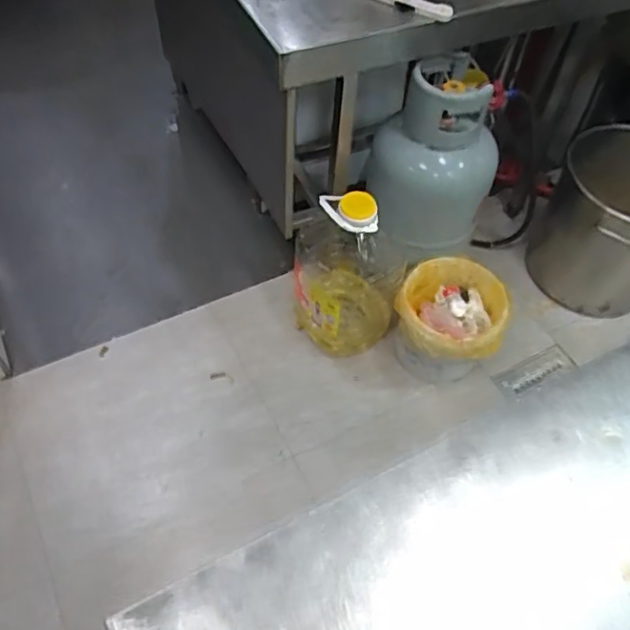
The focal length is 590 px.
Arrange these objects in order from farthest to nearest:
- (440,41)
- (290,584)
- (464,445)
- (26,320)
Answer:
(26,320), (440,41), (464,445), (290,584)

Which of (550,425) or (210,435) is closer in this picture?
(550,425)

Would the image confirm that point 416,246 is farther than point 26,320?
No

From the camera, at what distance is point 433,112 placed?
53.57 inches

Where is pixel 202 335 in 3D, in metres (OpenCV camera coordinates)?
(-0.327, 0.060, 1.714)

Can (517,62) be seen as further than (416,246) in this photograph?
Yes

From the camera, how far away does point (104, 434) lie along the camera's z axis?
1.476 metres

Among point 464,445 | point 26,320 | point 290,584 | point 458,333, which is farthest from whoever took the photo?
point 26,320

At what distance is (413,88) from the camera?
136.6 cm

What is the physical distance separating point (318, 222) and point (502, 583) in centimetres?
116.2

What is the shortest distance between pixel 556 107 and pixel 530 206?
1.104 feet

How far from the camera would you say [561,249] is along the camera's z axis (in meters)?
1.761

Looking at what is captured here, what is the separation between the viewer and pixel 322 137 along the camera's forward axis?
6.015 feet

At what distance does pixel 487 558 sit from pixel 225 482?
1.020m

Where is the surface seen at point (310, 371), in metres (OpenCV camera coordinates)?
(-0.012, 0.161, 1.669)

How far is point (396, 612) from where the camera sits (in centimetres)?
54.2

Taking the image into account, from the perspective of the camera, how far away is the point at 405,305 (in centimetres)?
150.6

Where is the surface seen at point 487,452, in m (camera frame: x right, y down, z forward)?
(0.186, 0.149, 0.636)

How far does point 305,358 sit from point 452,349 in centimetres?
43.6

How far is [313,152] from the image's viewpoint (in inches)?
74.26

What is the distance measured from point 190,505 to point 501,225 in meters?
1.469

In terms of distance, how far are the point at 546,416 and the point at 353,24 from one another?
939 mm

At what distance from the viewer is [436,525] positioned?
0.589 meters
